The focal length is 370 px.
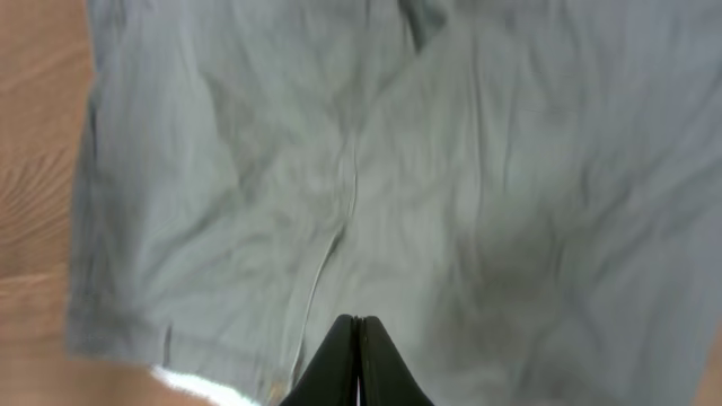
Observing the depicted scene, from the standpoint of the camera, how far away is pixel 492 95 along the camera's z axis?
238 millimetres

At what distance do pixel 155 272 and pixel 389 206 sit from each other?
0.774 ft

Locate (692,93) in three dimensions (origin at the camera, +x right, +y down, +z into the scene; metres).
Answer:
(0.186, -0.060, 0.202)

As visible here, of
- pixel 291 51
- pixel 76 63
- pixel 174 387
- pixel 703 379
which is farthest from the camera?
pixel 76 63

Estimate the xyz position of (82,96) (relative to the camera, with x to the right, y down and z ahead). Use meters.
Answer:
(-0.283, -0.108, 0.372)

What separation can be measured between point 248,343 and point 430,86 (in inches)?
9.87

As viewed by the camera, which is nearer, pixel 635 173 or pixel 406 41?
pixel 635 173

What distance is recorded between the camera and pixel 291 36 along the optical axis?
288mm

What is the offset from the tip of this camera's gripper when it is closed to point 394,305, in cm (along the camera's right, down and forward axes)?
(2.7, 4.0, 16.9)

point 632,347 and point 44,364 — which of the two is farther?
point 44,364

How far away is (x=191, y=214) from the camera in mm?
326

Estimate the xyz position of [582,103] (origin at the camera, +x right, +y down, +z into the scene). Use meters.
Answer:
(0.136, -0.059, 0.220)

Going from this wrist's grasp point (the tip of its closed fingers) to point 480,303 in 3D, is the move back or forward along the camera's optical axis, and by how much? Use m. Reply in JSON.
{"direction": "forward", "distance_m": 0.148}

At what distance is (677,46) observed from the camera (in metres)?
0.204

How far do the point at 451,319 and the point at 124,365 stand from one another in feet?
1.068

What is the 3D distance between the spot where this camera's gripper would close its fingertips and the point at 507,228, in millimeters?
173

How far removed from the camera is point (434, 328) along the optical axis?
0.253m

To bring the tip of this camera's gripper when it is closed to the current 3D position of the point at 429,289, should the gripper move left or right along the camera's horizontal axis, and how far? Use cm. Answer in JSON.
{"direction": "right", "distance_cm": 5.0}

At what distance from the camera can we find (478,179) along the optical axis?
0.793ft

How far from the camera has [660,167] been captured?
208 millimetres

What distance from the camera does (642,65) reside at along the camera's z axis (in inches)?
8.25

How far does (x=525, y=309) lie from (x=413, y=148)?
0.129 metres

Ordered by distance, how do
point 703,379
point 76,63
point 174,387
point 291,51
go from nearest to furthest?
point 703,379 < point 291,51 < point 174,387 < point 76,63

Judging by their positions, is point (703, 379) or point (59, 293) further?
point (59, 293)

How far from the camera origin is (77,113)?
376mm

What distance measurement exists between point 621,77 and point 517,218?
0.101 metres

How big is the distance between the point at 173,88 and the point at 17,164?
241 millimetres
